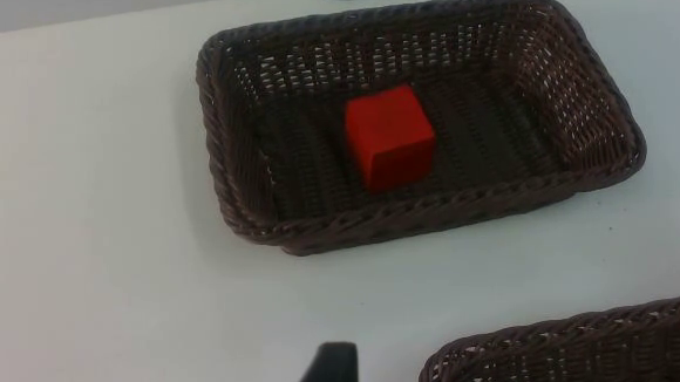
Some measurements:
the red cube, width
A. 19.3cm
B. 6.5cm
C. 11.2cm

B

